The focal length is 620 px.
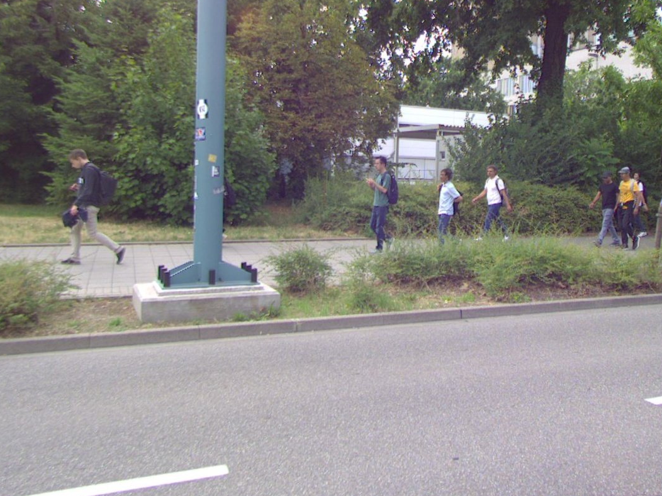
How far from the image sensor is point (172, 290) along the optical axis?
700 cm

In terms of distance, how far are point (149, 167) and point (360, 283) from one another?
9.68m

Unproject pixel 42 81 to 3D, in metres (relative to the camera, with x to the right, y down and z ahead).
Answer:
(-10.59, -5.95, 23.59)

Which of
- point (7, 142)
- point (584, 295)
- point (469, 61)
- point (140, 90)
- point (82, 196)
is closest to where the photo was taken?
point (584, 295)

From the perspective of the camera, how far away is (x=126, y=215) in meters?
16.1

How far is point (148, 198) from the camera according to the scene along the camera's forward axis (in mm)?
15872

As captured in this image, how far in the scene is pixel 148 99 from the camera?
48.0 ft

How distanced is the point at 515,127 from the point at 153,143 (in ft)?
32.9

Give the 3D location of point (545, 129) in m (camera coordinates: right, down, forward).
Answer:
(6.39, -3.36, 17.88)

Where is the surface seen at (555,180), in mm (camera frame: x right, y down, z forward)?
(6029, -1730, 16211)

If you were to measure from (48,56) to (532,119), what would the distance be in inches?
671

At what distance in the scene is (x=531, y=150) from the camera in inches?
658

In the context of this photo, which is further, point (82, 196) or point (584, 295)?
point (82, 196)

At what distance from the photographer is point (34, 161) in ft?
71.4

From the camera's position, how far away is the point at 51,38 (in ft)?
67.6

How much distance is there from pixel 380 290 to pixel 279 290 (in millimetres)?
1740

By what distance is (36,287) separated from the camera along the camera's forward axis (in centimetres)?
720

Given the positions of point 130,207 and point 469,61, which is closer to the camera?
point 130,207

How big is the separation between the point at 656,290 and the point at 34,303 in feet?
25.5

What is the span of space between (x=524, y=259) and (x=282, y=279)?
337 centimetres

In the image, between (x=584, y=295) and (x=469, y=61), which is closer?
(x=584, y=295)

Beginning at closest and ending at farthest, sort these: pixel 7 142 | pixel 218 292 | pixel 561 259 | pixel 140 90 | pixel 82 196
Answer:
1. pixel 218 292
2. pixel 561 259
3. pixel 82 196
4. pixel 140 90
5. pixel 7 142

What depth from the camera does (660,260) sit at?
9.78m
